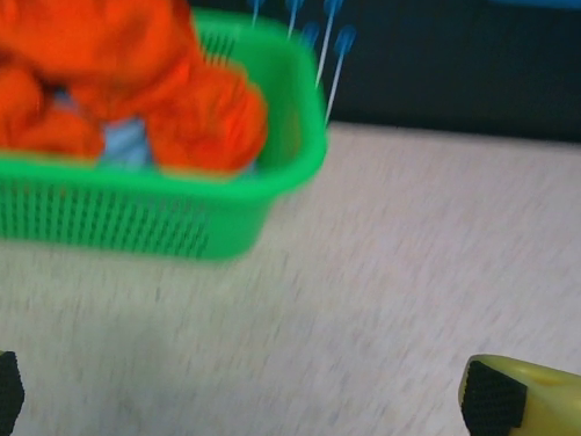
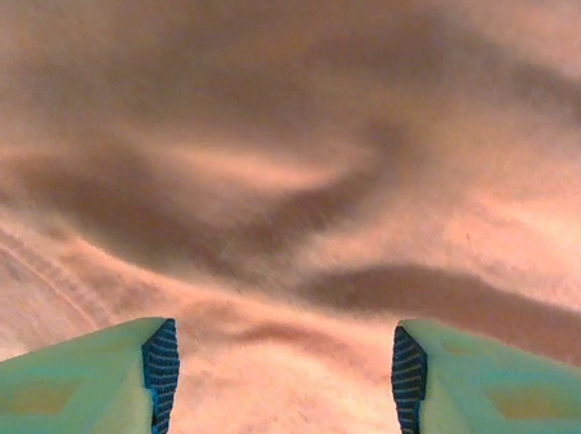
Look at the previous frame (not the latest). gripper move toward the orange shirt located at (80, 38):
Left by 10.3 cm, up by 4.1 cm, forward by 23.9 cm
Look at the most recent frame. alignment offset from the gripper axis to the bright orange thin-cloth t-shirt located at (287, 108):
Right by 0.1 cm, up by 3.4 cm
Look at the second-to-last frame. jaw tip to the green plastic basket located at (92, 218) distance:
20.4 cm
